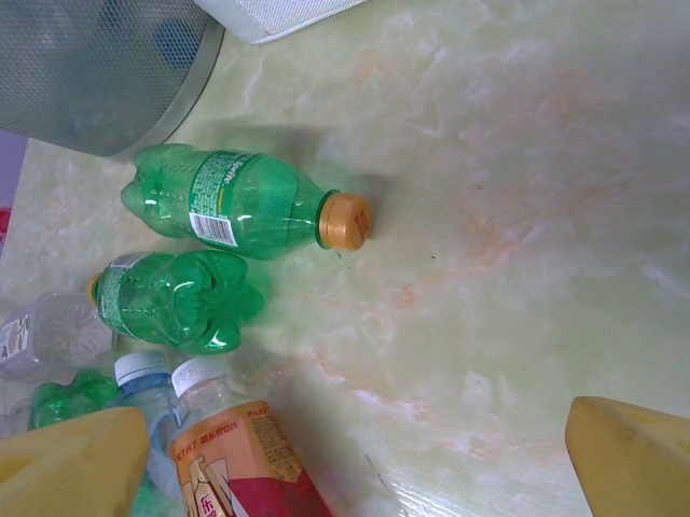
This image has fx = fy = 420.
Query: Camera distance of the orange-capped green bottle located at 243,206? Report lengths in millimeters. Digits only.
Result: 220
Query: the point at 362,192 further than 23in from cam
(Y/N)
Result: N
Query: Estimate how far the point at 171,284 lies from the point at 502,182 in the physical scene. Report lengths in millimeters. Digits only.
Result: 180
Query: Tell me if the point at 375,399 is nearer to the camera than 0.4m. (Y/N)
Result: Y
